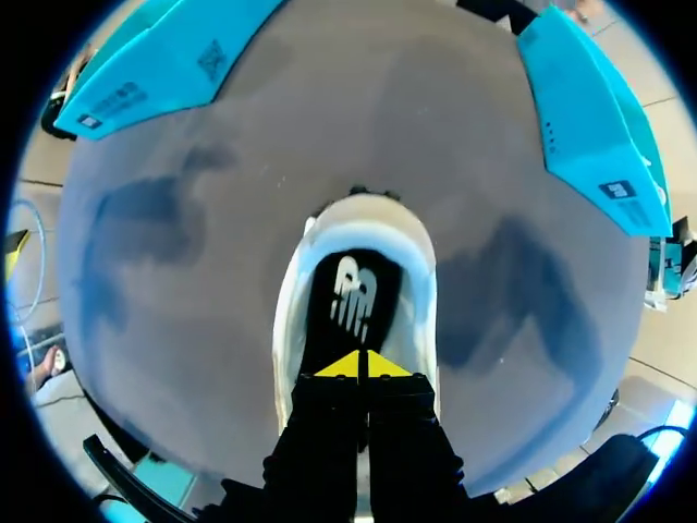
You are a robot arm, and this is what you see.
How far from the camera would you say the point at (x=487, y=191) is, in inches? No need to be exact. Roughly 8 in from the viewpoint.
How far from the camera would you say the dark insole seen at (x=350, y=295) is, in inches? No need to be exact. Roughly 6 in from the viewpoint.
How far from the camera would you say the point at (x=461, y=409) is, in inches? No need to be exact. Roughly 9 in from the viewpoint.
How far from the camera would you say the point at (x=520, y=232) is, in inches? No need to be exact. Roughly 8 in from the viewpoint.
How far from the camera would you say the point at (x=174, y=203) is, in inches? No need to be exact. Roughly 7 in from the viewpoint.
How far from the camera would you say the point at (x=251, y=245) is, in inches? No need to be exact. Roughly 7 in from the viewpoint.
